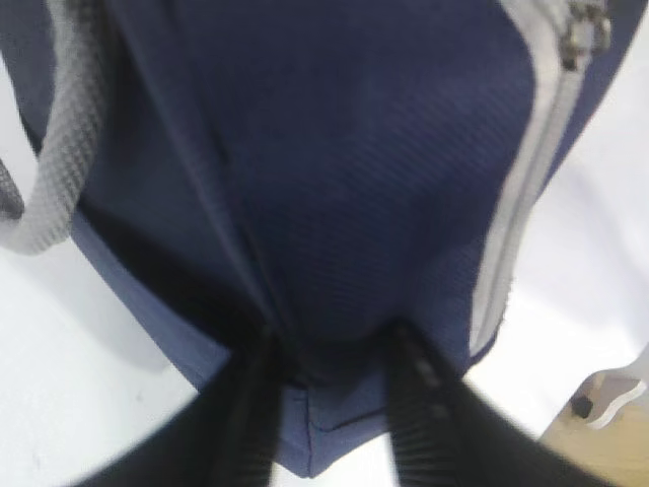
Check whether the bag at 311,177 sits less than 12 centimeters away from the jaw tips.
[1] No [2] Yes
2
